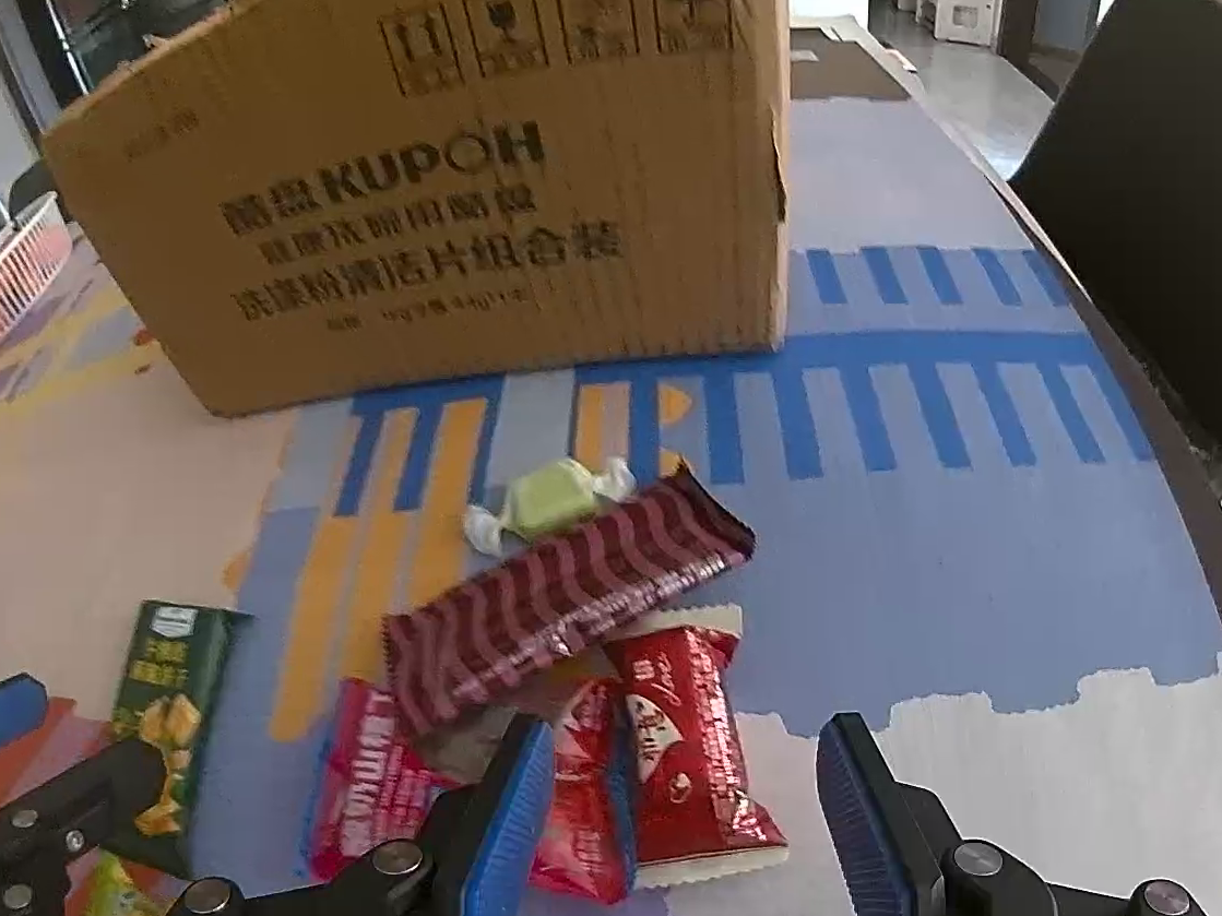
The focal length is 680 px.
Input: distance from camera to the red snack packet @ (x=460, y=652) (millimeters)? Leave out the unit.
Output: 156
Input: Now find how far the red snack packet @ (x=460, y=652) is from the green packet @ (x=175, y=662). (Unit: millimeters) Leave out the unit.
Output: 104
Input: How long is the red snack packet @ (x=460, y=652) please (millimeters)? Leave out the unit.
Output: 97
